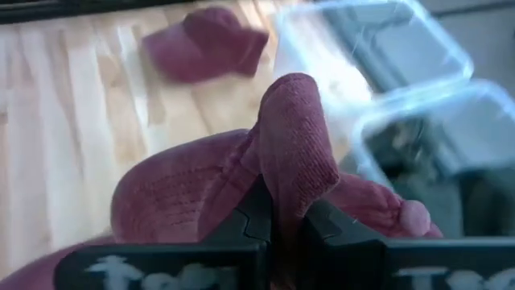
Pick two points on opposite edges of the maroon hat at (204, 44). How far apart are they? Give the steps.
Physical size: about 20.4 cm
Edges: (146, 50), (267, 38)
Size in pixels = sqrt((267 - 146)^2 + (50 - 38)^2) = 122 px
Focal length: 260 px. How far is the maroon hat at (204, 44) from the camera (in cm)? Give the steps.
Depth = focal length * physical size / size in pixels = 260 * 20.4 / 122 = 43.5 cm
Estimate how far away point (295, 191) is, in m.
0.079
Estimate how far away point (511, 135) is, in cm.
34.7
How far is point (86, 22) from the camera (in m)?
0.497
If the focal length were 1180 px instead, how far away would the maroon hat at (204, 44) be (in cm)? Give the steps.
Depth = focal length * physical size / size in pixels = 1180 * 20.4 / 122 = 197.3 cm
